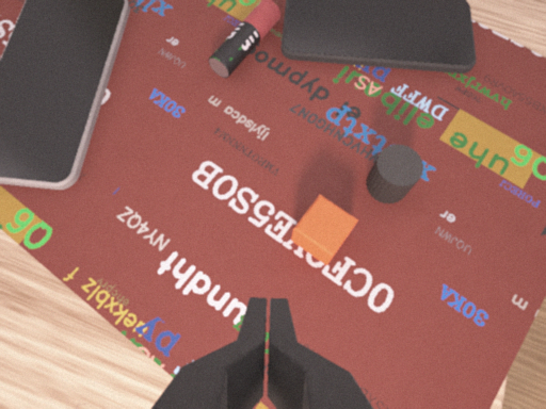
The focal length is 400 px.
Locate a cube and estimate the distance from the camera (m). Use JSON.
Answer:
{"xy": [323, 229], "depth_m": 0.223}

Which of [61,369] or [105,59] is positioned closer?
[61,369]

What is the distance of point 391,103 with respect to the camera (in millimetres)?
284

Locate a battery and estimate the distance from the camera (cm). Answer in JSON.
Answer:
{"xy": [244, 38], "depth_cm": 28.1}

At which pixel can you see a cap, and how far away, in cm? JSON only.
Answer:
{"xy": [394, 174], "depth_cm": 23.3}

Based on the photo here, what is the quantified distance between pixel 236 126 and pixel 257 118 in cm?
1.6

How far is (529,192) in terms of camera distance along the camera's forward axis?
0.856ft

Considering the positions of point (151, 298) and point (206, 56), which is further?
point (206, 56)

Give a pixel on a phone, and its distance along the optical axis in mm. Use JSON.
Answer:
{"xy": [55, 87], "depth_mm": 276}

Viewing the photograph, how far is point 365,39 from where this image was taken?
293 millimetres

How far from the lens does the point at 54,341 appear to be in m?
0.226

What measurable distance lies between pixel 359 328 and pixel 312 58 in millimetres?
188

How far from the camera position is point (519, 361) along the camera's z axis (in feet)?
2.676

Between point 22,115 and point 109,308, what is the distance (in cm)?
14.3

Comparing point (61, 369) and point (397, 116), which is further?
point (397, 116)

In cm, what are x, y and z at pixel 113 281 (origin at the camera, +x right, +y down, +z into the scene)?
(-9.4, 4.6, 23.8)

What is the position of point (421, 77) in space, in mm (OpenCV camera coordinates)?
(108, -92, 292)

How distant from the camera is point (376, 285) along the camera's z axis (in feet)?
0.782

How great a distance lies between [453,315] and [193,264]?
155 mm

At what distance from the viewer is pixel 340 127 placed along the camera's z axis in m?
0.277

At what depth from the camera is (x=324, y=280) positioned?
239 mm
